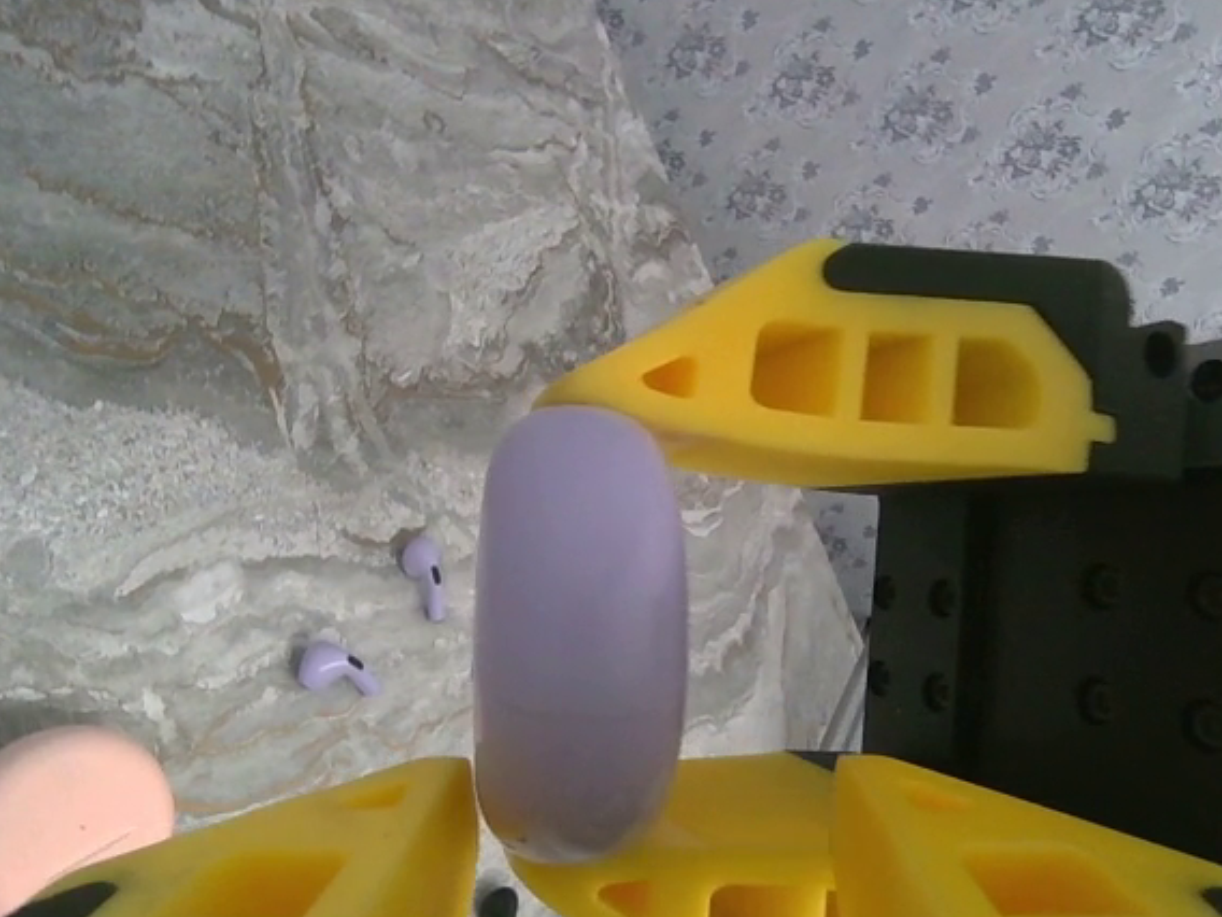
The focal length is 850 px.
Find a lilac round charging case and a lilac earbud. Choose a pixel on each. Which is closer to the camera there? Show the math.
Lilac round charging case: pixel (579, 633), depth: about 7.8 cm
Lilac earbud: pixel (325, 661), depth: about 28.8 cm
Comparison: 7.8 < 28.8
Answer: lilac round charging case
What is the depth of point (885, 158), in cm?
59.1
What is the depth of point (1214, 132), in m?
0.51
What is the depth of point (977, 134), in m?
0.56
